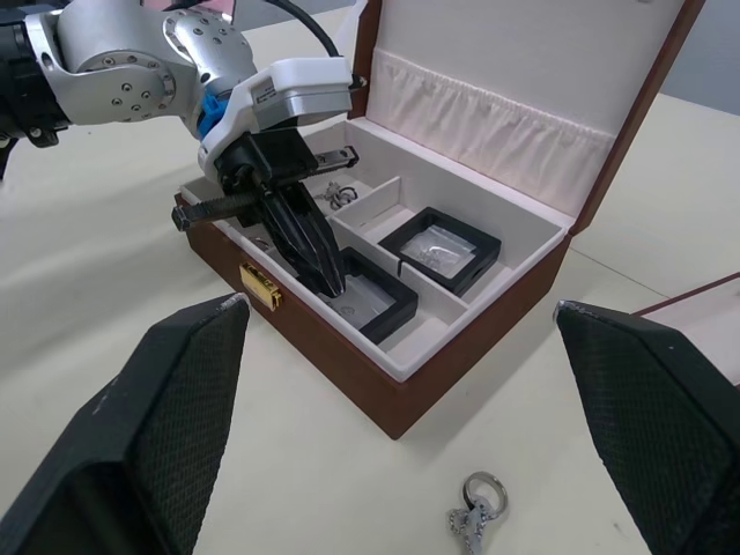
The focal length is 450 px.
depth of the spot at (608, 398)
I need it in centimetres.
About 8.2 cm
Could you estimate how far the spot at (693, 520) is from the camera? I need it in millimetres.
About 64 mm
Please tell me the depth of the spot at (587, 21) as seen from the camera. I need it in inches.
About 10.6 in
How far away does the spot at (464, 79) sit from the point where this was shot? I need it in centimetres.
About 33.8 cm
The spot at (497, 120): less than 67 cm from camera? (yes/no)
Yes
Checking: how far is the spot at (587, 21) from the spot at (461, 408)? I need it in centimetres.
About 24.5 cm
